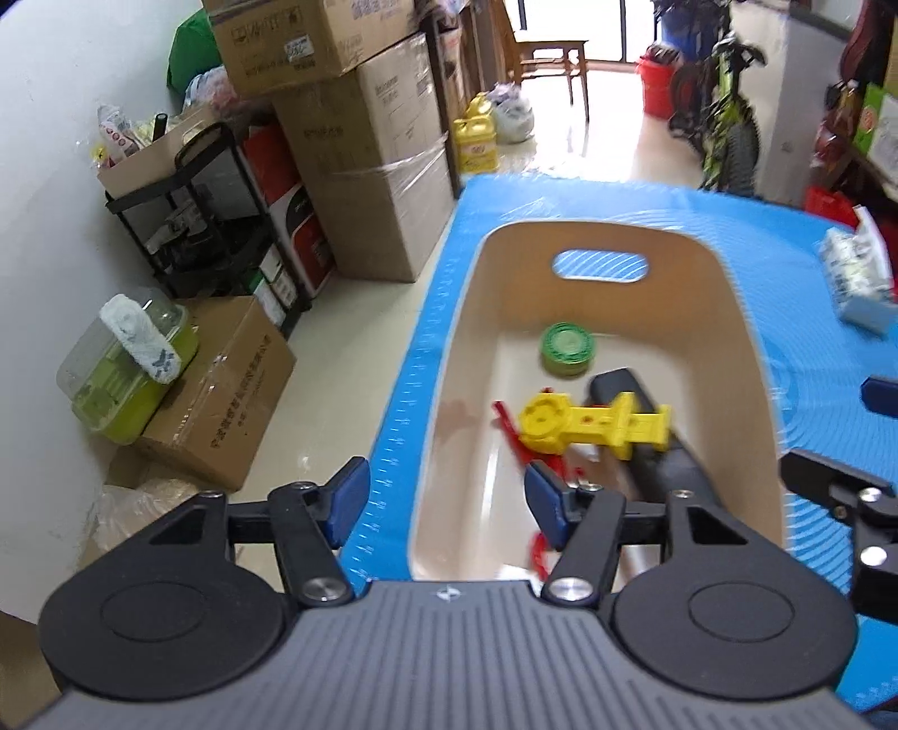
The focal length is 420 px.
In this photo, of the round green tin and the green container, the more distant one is the green container.
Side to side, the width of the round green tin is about 5.0 cm.
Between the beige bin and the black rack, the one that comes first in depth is the beige bin.
